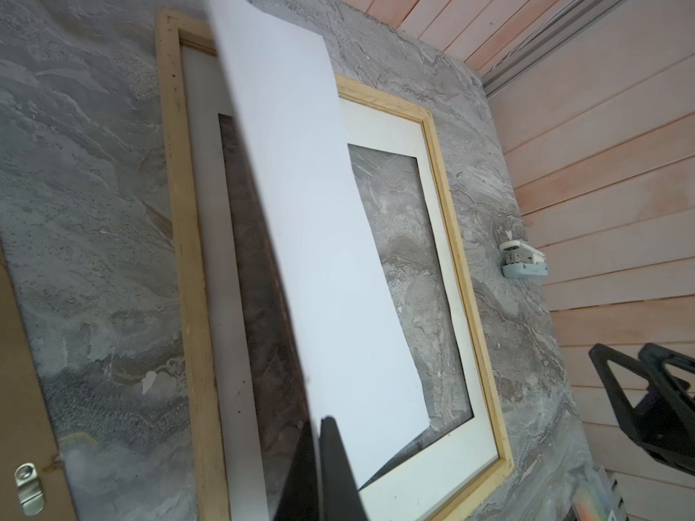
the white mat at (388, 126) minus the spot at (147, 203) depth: 19.2cm.
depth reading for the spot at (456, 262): 40.7cm.
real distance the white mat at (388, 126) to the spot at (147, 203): 29.8cm.
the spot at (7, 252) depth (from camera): 14.4cm.
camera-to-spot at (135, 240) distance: 18.5cm.
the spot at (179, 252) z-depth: 18.5cm.
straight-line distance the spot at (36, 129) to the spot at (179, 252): 10.9cm.
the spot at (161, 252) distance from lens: 19.3cm.
